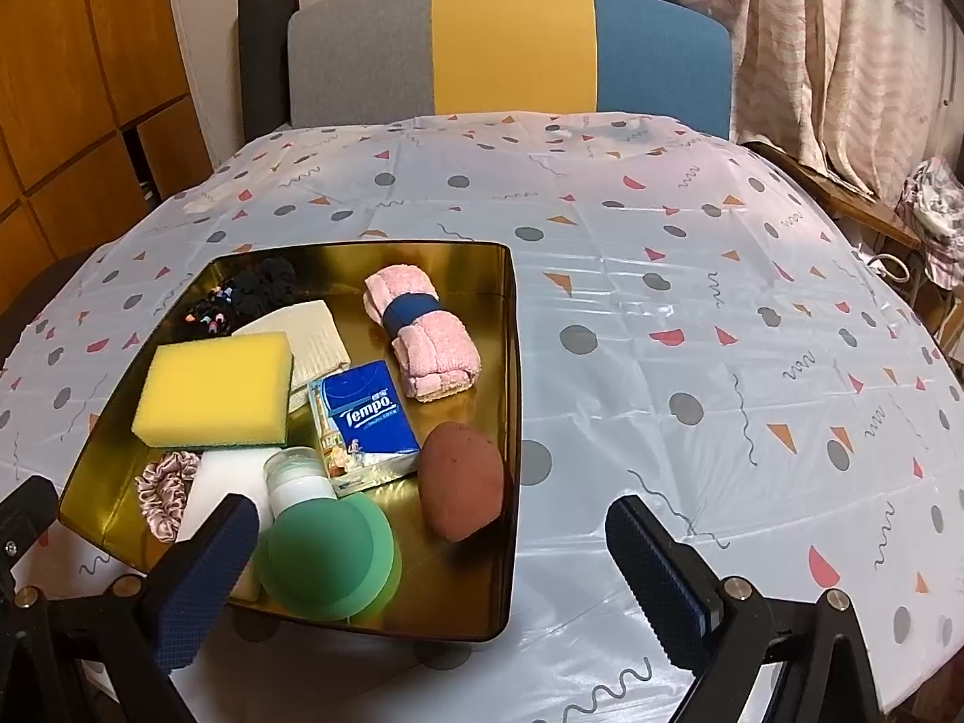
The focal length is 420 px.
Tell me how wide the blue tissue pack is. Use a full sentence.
Width-wise, the blue tissue pack comes in at 5.2 cm.

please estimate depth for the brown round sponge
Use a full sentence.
The distance from the camera to the brown round sponge comes out to 19.1 cm.

